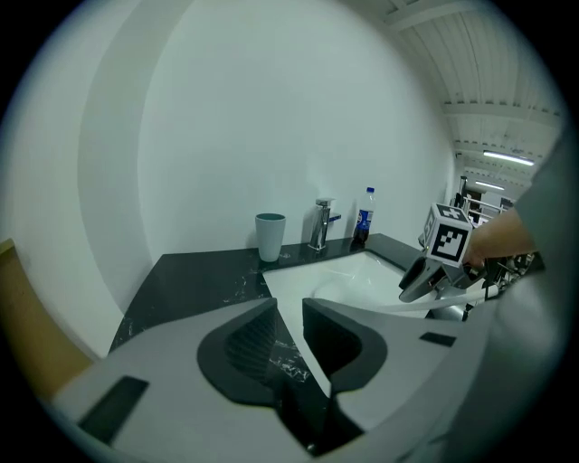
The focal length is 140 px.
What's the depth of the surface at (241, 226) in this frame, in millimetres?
422mm from the camera.
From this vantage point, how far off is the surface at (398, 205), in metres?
0.746m.
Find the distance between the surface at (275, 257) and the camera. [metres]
About 0.396m from the camera.
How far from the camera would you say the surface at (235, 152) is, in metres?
Roughly 0.343m.
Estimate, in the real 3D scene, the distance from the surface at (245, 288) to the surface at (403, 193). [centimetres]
Best guess: 102.1cm.
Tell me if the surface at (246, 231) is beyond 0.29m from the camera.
yes
